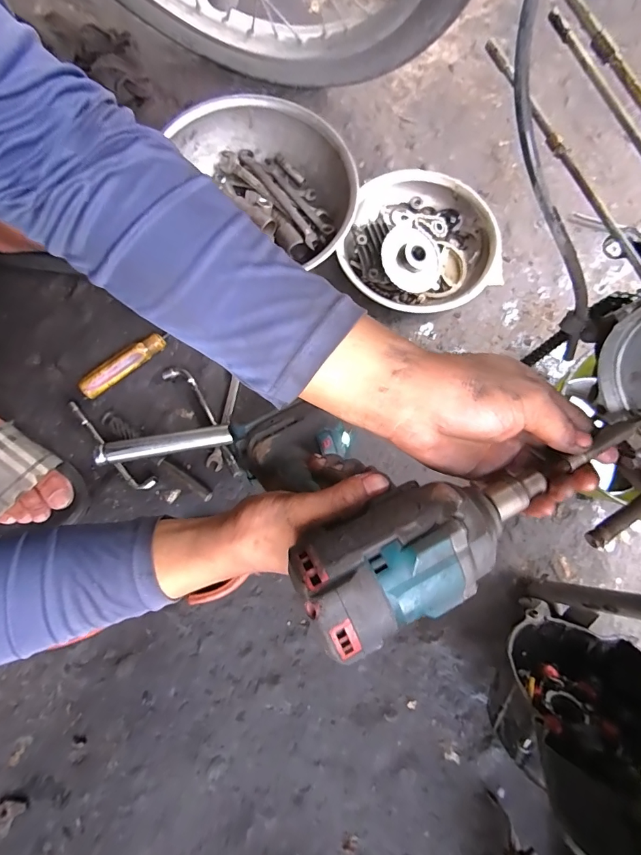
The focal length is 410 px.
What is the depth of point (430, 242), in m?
0.52
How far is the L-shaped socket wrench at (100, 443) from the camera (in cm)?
50.5
